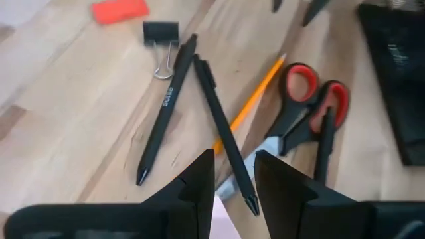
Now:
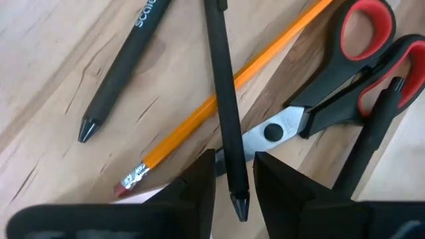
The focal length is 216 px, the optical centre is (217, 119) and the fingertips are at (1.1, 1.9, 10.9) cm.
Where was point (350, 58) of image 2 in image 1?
[299, 100]
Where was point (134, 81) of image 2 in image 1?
[165, 140]
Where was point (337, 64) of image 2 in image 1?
[291, 105]
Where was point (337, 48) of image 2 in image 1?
[288, 96]
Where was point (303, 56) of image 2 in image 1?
[269, 105]
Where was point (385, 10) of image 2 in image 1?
[310, 70]
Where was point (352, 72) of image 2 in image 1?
[302, 108]
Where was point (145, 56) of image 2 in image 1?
[170, 122]
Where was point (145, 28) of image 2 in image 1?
[169, 105]
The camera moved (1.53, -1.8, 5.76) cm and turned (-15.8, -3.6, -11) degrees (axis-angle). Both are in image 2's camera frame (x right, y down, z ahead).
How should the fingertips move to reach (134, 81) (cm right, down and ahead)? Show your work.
Same point in image 1: (165, 140)
Lens distortion: small
Corrected for the turn = (165, 140) rotated by (15.8, 3.6, 11) degrees = (181, 71)
Shift in x = 181 − 134 = 47 px
Pixels from centre = 181 − 217 = -36 px
Depth = (focal length × move right − pixels from centre × move ahead) / shift = (216 × 1.53 − (-36) × 5.76) / 47 = (330.48 − (-207.36)) / 47 = 537.84 / 47 = 11.4 cm
Right of the camera = (x − centre x) × depth / focal length = (134 − 217) × 11.4 / 216 = -4.4 cm
Down from the camera = (y − centre y) × depth / focal length = (81 − 119) × 11.4 / 216 = -2.0 cm
Offset = (right, down, depth) − fingertips = (-4.4, -2.0, 11.4) − (1.1, 1.9, 10.9) = (-5.5, -3.9, 0.5) cm
Would the fingertips close on that exact spot? no
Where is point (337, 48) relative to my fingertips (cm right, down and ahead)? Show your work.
Same point in image 1: (288, 96)
Lens distortion: small, but the point shifts too little to triangulate reliably
Estimated depth ≈ 12.3 cm
Right of the camera = (x − centre x) × depth / focal length = (337 − 217) × 12.3 / 216 = 6.8 cm
Down from the camera = (y − centre y) × depth / focal length = (48 − 119) × 12.3 / 216 = -4.0 cm
Offset = (right, down, depth) − fingertips = (6.8, -4.0, 12.3) − (1.1, 1.9, 10.9) = (5.7, -5.9, 1.4) cm
Would the fingertips close on that exact spot? no
